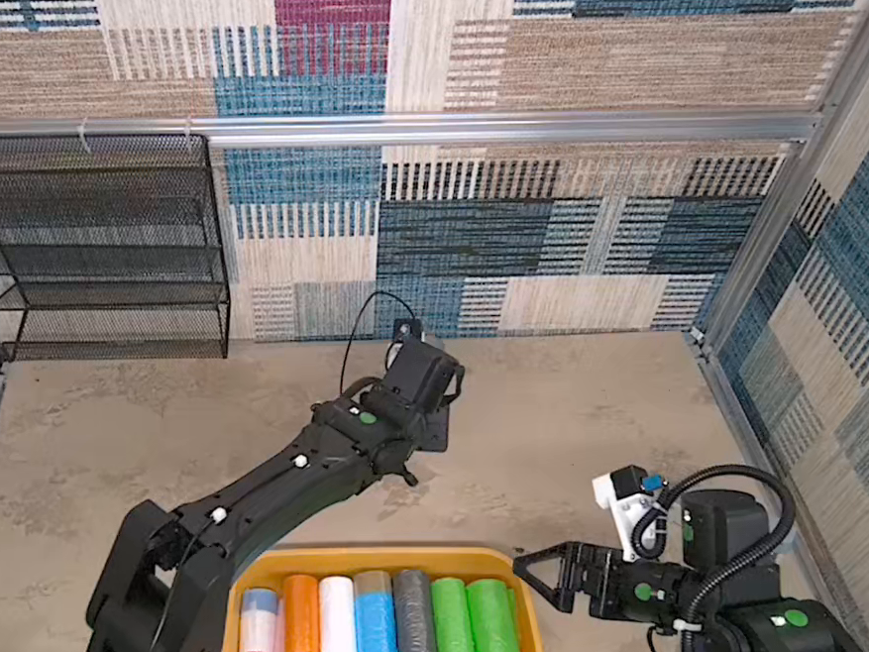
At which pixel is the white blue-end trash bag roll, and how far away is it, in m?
(338, 607), 0.861 m
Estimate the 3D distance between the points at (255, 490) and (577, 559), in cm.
31.0
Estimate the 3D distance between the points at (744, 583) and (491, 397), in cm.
58.0
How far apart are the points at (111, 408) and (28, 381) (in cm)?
14.8
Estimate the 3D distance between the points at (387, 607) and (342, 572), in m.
0.07
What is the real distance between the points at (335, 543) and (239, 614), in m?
0.15
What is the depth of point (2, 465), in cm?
110.0
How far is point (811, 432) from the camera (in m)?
1.03
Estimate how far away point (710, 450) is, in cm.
109.8
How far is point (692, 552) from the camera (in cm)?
64.2
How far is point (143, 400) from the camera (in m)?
1.17
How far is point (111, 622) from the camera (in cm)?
56.6
